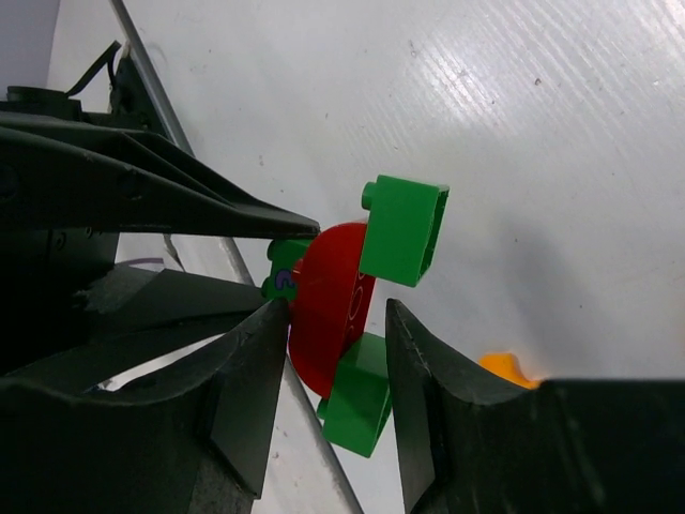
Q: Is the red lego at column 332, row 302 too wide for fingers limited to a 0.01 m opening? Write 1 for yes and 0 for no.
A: 1
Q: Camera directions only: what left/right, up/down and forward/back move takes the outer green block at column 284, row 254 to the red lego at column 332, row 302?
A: right 0.019 m / down 0.016 m / back 0.021 m
